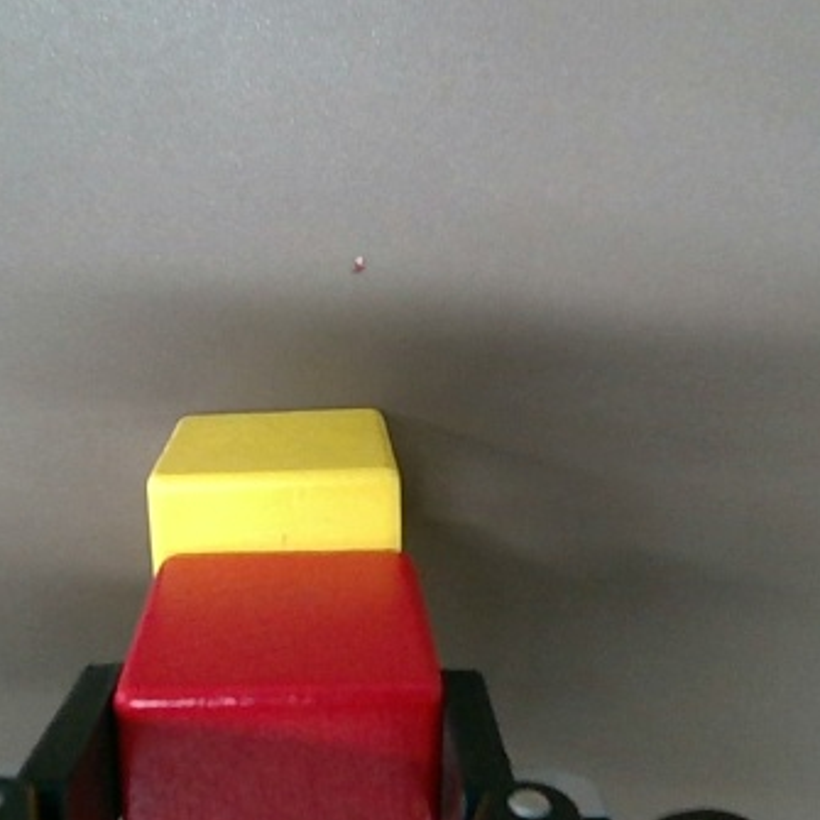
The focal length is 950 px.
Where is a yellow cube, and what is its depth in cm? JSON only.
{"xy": [275, 478], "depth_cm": 18.1}
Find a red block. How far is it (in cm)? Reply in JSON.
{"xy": [280, 794], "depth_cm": 14.1}
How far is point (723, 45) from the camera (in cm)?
21.0
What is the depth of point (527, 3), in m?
0.207
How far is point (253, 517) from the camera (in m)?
0.182
